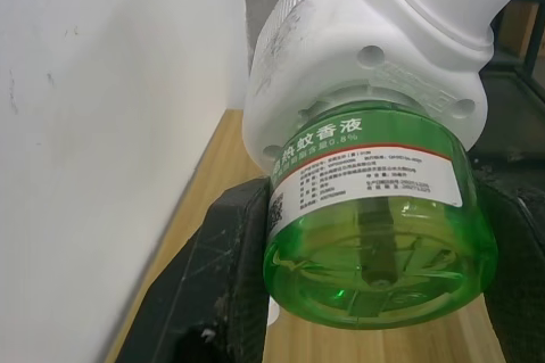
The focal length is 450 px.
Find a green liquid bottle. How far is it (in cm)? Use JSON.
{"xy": [411, 260], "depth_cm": 7.0}
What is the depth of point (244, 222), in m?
0.071
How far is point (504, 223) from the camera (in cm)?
7.4
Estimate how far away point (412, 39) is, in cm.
9.6
